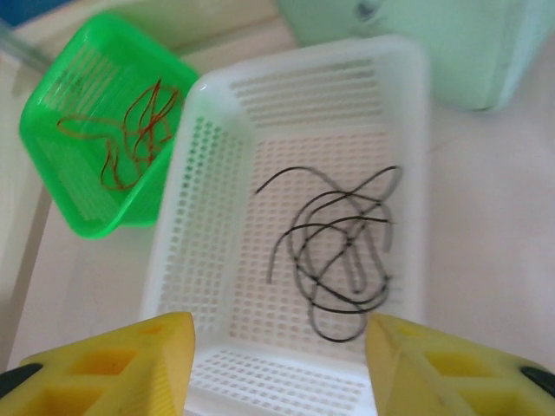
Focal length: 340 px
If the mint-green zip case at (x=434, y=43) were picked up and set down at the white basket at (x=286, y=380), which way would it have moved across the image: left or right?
left
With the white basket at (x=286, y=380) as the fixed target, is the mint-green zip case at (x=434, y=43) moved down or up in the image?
down
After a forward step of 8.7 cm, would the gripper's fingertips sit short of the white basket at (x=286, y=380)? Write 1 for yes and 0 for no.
1
